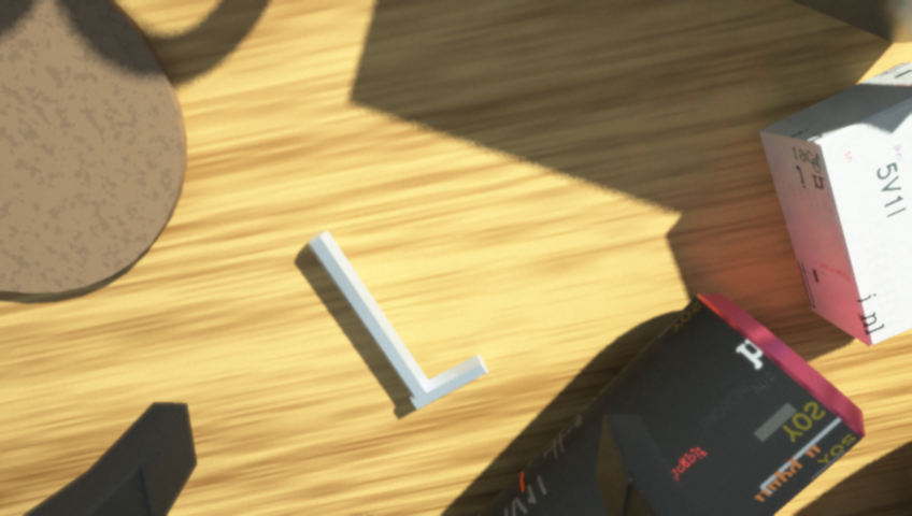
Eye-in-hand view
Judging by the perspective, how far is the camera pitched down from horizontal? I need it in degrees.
71°.
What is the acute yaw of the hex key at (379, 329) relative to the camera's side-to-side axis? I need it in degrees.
61°.
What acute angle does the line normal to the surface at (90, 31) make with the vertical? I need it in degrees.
0°.
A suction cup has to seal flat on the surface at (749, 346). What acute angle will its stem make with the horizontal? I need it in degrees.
34°.
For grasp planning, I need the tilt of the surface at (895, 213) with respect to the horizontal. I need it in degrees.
0°.
